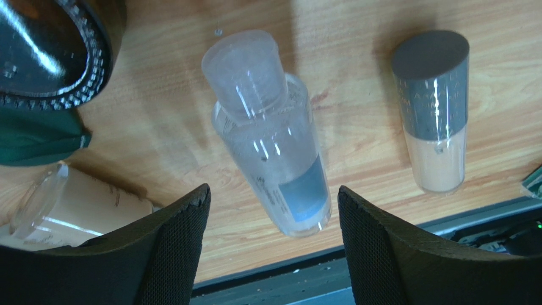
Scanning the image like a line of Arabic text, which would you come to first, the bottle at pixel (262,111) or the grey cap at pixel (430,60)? the grey cap
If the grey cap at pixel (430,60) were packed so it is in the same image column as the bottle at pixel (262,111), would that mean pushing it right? no
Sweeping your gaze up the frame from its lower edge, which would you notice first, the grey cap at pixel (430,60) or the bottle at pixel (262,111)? the bottle
